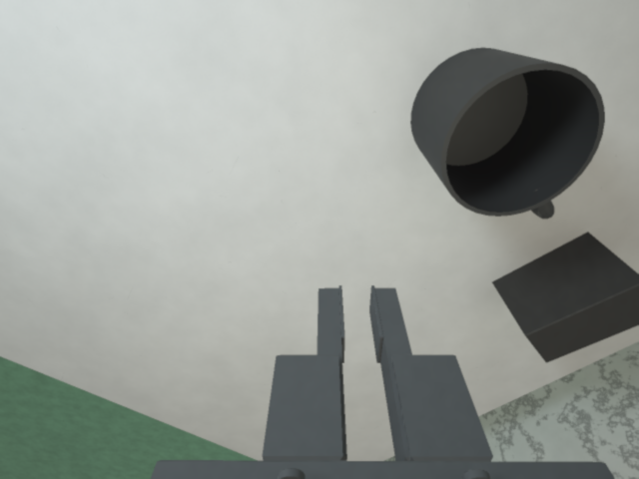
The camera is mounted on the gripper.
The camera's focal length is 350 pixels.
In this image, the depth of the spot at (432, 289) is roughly 38 centimetres.
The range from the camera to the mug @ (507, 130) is 28 centimetres.
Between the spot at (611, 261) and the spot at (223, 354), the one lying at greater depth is the spot at (223, 354).
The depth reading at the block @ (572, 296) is 31 centimetres.
